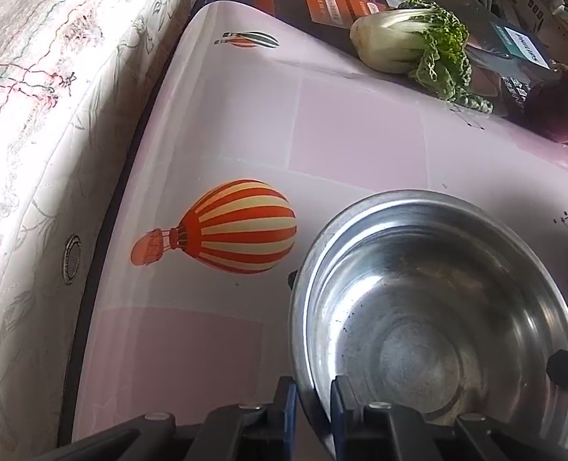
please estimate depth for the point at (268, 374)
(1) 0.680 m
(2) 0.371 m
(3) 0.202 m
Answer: 3
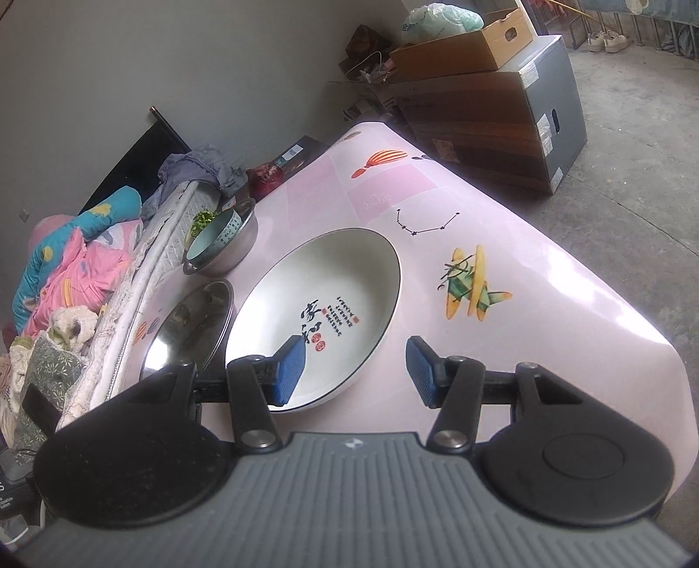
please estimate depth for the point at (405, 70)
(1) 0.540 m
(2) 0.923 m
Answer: 2
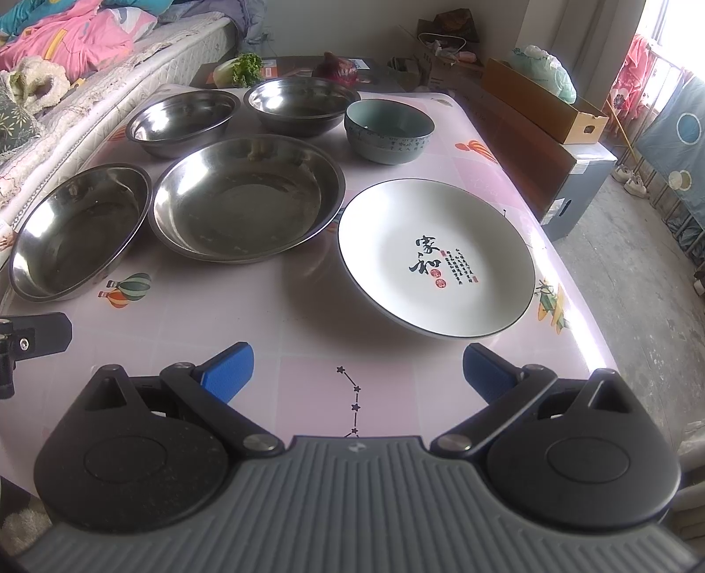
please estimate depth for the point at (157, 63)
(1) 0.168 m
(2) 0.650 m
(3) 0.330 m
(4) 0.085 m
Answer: 2
